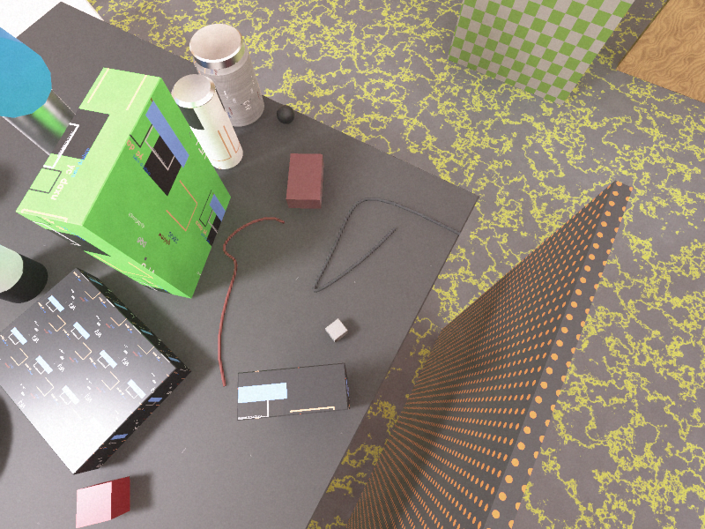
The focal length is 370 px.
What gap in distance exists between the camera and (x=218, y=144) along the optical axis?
516 millimetres

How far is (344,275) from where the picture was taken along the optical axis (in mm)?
509

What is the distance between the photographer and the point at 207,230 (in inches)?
19.86

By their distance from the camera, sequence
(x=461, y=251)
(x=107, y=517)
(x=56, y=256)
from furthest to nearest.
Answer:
(x=461, y=251) → (x=56, y=256) → (x=107, y=517)

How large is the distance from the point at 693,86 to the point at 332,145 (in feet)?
6.073

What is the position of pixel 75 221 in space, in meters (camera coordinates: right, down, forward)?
(-0.221, -0.034, 0.298)

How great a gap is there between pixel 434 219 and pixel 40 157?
2.006ft

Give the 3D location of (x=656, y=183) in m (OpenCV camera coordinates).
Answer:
(1.190, -0.315, 1.462)

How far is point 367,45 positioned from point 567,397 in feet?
5.405

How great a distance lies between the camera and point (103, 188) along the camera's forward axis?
311mm

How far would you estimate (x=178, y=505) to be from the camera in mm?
416

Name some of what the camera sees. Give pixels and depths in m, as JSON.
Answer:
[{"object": "box", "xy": [293, 391], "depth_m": 0.297}, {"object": "cube", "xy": [102, 502], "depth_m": 0.388}, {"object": "block", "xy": [305, 181], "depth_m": 0.536}]

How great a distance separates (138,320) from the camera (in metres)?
0.482

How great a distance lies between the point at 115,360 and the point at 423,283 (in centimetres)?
38.6

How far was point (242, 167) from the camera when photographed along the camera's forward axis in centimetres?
57.4

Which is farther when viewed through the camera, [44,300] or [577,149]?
[577,149]

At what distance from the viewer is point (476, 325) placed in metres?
0.751
